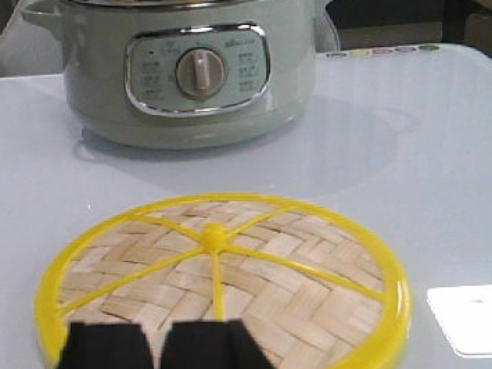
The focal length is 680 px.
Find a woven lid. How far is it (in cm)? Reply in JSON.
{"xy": [318, 290], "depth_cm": 37.5}
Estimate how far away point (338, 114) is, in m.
0.683
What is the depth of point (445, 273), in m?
0.432
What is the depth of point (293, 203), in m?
0.485
